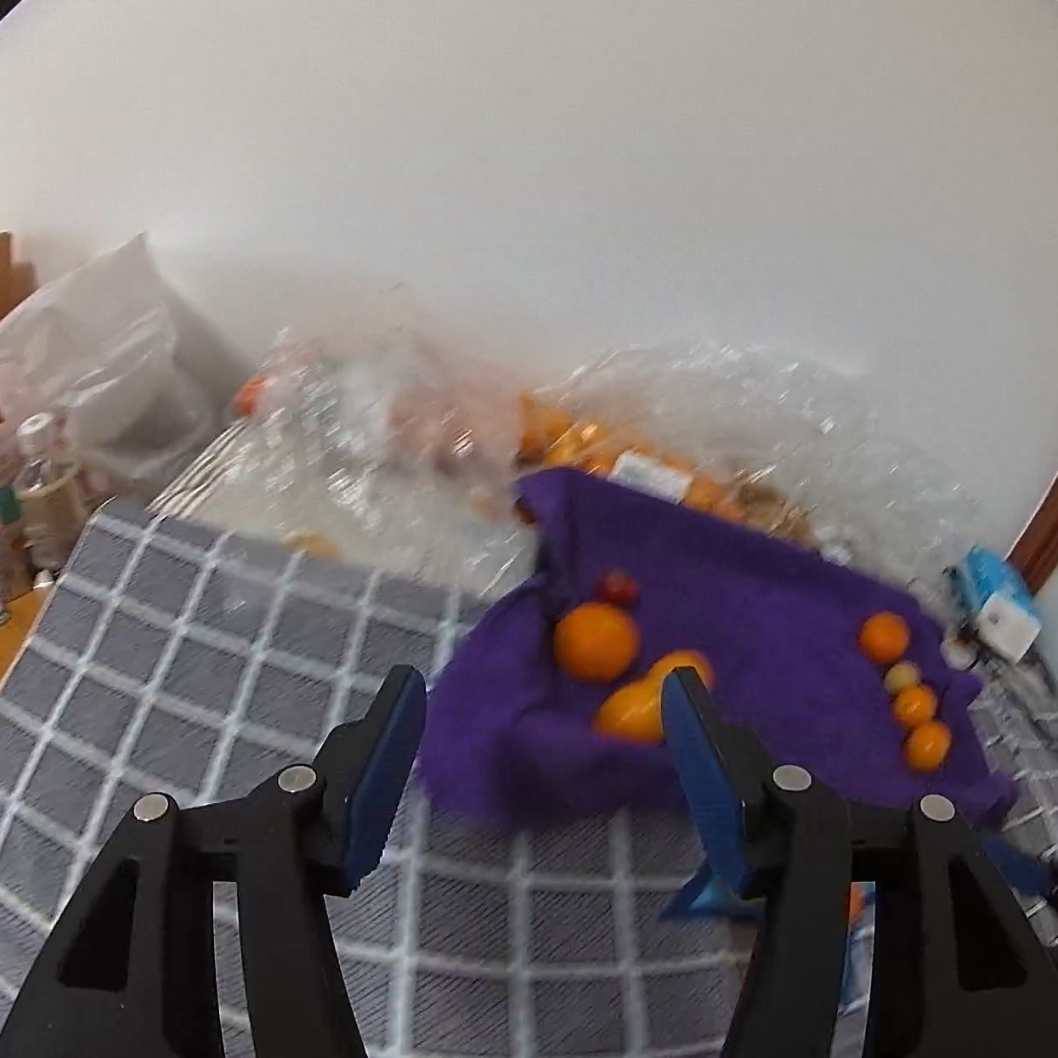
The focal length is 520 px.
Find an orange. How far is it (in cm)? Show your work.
Location: (596, 642)
Endpoints: (553, 642), (639, 642)
Apparent size = 639 − 553 = 86 px
Actual size ≈ 4.2 cm
Depth = focal length × actual size ÷ apparent size = 520 × 4.2 ÷ 86 = 25.4 cm
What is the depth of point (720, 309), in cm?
41.0
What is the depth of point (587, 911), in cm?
16.5
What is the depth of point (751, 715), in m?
0.261
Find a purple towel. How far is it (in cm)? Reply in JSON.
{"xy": [512, 753], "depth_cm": 17.4}
